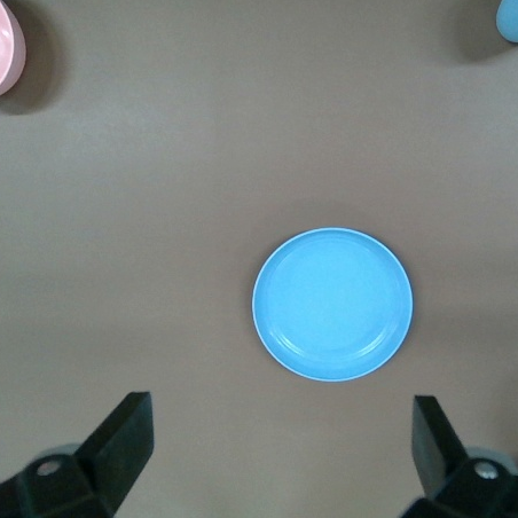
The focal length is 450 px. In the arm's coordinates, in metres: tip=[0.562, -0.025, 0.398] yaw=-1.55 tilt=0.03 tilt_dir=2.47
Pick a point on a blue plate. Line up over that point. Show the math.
Blue plate: pixel (331, 300)
Going straight down, the gripper lands at: (310, 247)
Gap right in the picture: about 0.026 m
Gap up in the picture: about -0.070 m
Picture right, in the arm's axes = (cos(yaw), sin(yaw)) = (cos(-1.55), sin(-1.55)) = (0.021, -1.000)
Picture up, in the arm's axes = (-sin(yaw), cos(yaw)) = (1.000, 0.021)
Move = gap right * picture right + gap up * picture up = 0.026 * (0.021, -1.000) + (-0.070) * (1.000, 0.021) = (-0.069, -0.027) m
Target = tip + move = (0.562, -0.025) + (-0.069, -0.027) = (0.493, -0.052) m
Distance to move = sqrt((-0.069)^2 + (-0.027)^2) = 0.074 m
Lined up before moving (within 0.02 m)? 0.074 >= 0.02, so no
